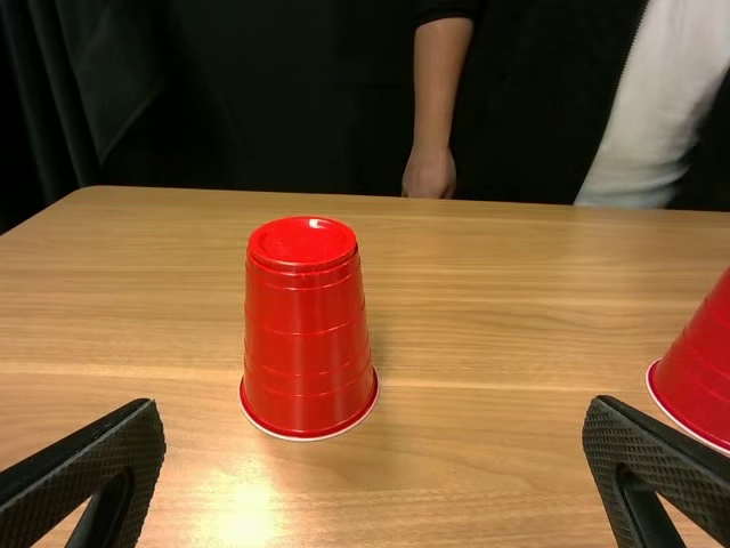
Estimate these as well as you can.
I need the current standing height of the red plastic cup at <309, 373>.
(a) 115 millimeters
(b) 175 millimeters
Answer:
a
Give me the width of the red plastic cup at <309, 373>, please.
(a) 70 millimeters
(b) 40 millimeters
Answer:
a
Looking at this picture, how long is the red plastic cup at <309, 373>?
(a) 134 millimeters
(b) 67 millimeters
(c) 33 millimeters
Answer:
a
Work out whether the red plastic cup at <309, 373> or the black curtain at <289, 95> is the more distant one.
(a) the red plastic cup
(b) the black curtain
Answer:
b
